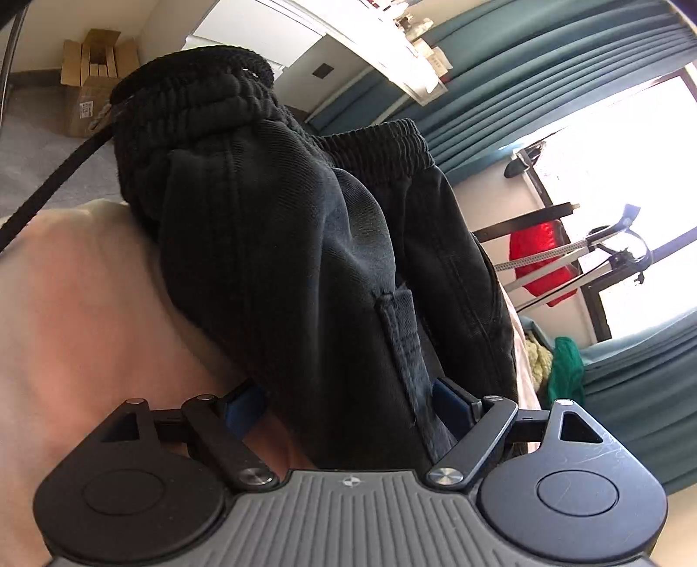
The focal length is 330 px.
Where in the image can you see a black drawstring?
(56, 179)

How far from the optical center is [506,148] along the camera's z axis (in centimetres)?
128.4

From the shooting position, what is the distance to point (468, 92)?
129.3 cm

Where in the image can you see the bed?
[78,296]

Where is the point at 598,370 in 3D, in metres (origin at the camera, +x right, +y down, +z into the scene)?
(1.226, 0.327, 1.263)

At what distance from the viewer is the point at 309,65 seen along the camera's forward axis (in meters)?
1.25

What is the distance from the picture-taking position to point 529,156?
1.41 meters

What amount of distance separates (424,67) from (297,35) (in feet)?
2.01

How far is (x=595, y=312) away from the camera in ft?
4.52

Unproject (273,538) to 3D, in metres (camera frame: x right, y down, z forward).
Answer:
(-0.013, 0.039, 0.043)

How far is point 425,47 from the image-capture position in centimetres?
108.9

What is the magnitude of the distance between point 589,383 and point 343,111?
197.4 cm

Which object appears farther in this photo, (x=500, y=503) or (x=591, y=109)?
(x=591, y=109)

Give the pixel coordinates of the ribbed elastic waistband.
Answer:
(196, 96)

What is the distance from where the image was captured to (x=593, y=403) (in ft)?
4.31

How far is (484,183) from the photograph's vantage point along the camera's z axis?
4.756ft

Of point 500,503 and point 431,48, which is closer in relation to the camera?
point 500,503

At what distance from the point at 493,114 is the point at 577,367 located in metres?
1.26

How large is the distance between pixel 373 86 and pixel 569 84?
1.03 meters

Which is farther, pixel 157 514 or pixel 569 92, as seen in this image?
pixel 569 92
